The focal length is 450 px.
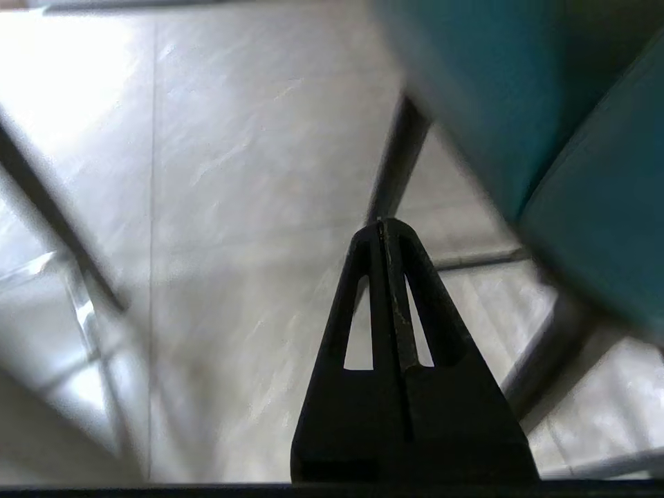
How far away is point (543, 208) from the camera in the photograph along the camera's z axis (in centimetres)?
19.3

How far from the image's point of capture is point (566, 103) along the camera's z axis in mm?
182

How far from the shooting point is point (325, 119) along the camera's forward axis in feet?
3.898

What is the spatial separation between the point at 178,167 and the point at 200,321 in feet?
1.392

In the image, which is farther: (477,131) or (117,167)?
(117,167)

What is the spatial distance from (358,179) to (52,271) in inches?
25.70

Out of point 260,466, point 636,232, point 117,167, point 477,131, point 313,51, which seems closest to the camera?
point 636,232

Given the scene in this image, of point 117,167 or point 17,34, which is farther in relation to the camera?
point 17,34

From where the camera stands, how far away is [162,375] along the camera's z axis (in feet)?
2.407

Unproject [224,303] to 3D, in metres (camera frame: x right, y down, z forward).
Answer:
(-0.196, 0.100, 0.822)

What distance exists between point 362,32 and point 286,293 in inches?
41.03

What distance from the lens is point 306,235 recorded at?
0.931 meters

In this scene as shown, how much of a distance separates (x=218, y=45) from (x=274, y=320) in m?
0.991

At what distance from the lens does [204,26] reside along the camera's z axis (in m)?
1.458

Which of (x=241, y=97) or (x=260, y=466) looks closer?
(x=260, y=466)

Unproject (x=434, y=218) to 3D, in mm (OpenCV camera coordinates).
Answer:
(228, -67, 983)

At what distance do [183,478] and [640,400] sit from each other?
2.421 ft

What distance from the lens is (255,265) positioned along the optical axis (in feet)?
2.886

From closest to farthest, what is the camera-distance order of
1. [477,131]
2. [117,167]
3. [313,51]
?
[477,131], [117,167], [313,51]

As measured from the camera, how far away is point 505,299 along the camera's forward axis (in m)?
0.848

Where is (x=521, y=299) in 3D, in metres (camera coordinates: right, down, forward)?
(0.366, 0.098, 0.846)

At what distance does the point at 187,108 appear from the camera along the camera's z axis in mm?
1190

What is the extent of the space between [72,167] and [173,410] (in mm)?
654
